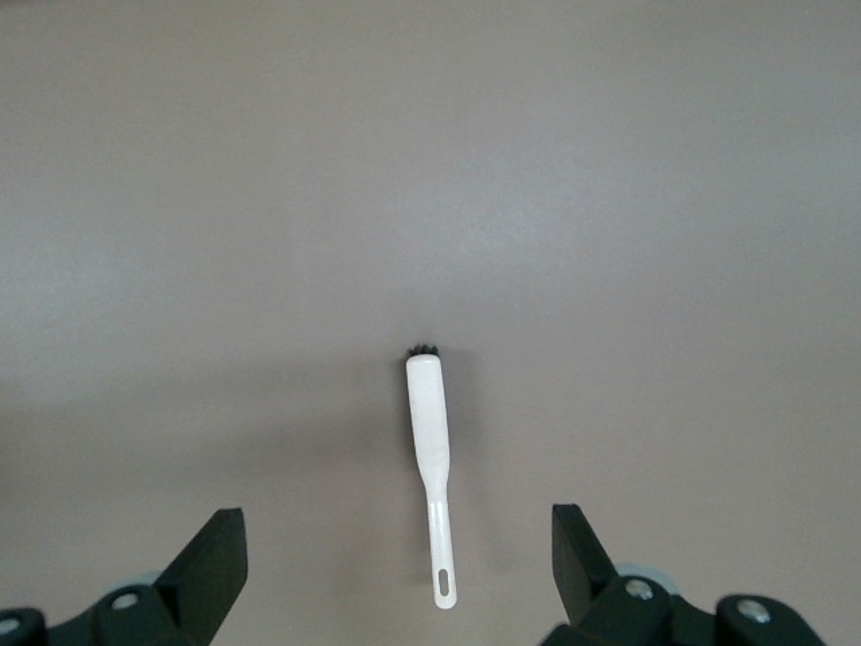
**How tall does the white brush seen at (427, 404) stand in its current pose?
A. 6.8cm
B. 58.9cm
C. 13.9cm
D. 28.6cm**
A

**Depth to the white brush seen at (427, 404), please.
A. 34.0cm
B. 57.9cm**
B

